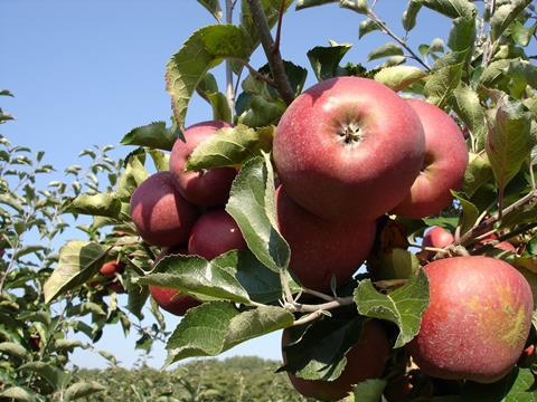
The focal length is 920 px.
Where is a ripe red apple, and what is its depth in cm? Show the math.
Position in the image: (348, 149)
Opposite edges: (274, 161), (423, 136)
Size in the image = sqrt((423 - 274)^2 + (161 - 136)^2) = 151 px
Physical size: about 8.3 cm
Distance from the camera = focal length * physical size / size in the image = 920 * 8.3 / 151 = 50.6 cm
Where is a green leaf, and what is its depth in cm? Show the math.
Position in the image: (222, 328)
Opposite edges: (168, 342), (290, 313)
Size in the image = sqrt((290 - 168)^2 + (342 - 313)^2) = 125 px
Physical size: about 6.8 cm
Distance from the camera = focal length * physical size / size in the image = 920 * 6.8 / 125 = 50.0 cm
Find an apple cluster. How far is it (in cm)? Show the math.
Position in the image: (187, 212)
Opposite edges: (173, 313), (198, 123)
Size in the image = sqrt((198 - 173)^2 + (313 - 123)^2) = 192 px
Physical size: about 12.7 cm
Distance from the camera = focal length * physical size / size in the image = 920 * 12.7 / 192 = 60.9 cm
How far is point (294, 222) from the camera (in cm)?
53.5
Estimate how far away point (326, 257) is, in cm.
53.5
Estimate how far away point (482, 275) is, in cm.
51.7
